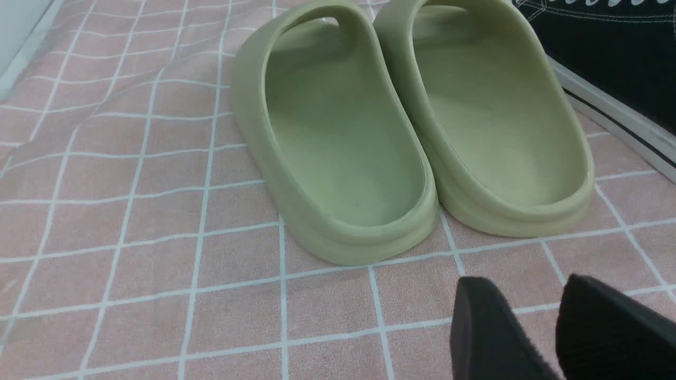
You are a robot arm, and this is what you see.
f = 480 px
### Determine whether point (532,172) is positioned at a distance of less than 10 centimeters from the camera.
Nope.

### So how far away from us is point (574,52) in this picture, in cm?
33.1 centimeters or so.

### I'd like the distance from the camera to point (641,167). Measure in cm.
I'd estimate 30.1 centimeters.

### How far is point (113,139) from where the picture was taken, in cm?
The depth is 35.2 centimeters.

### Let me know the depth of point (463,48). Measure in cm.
It's about 37.8 centimeters away.

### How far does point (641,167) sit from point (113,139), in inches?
About 14.2 inches apart.

